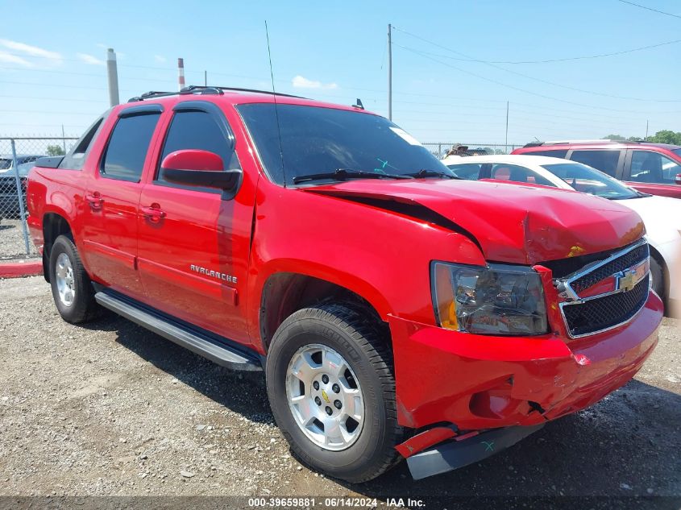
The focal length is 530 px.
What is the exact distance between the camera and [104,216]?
13.1 ft

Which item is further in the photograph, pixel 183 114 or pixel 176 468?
pixel 183 114

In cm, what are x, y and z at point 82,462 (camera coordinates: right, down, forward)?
(-135, 108, 275)

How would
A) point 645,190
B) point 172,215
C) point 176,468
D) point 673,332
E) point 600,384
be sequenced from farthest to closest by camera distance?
point 645,190, point 673,332, point 172,215, point 176,468, point 600,384

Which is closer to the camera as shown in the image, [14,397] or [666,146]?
[14,397]

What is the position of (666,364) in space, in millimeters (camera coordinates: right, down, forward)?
(2558, 859, 4121)

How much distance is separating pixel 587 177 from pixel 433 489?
534 centimetres

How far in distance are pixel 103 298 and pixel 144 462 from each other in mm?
1786

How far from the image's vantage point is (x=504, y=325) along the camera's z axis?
6.67 feet

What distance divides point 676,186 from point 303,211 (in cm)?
748

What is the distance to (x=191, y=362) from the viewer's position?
13.5ft

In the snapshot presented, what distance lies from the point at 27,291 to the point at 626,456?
20.5ft

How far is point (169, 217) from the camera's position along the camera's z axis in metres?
3.31

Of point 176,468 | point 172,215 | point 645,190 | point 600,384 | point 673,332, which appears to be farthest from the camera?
point 645,190

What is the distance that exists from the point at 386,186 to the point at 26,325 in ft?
13.3

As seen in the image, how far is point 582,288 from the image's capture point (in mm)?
2180

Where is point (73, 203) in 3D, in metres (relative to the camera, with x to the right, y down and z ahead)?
(-2.25, -0.43, 4.43)

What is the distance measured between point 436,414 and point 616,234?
46.7 inches

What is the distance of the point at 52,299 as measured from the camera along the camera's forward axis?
5840mm

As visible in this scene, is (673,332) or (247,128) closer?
(247,128)

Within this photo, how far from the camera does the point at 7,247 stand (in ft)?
29.8

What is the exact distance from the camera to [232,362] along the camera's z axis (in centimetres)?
292

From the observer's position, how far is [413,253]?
210 centimetres
